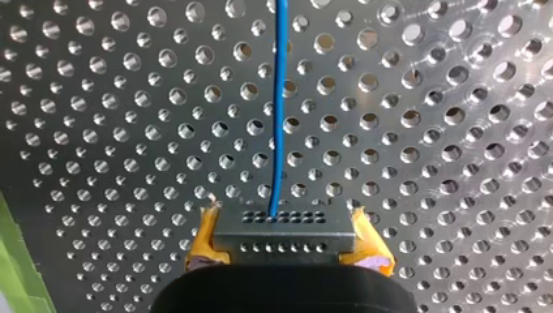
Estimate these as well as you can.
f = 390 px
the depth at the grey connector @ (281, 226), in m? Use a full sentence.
The z-distance from the camera to the grey connector @ (281, 226) is 0.125 m.
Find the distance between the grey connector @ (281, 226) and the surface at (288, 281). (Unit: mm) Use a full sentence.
The straight-line distance between the grey connector @ (281, 226) and the surface at (288, 281) is 39 mm.
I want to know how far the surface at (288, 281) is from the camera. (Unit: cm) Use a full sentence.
From the viewpoint of this photo, the surface at (288, 281) is 8.6 cm away.
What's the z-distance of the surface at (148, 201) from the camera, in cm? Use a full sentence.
From where the picture was taken, the surface at (148, 201) is about 24.8 cm away.
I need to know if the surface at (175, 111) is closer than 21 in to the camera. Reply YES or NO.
YES
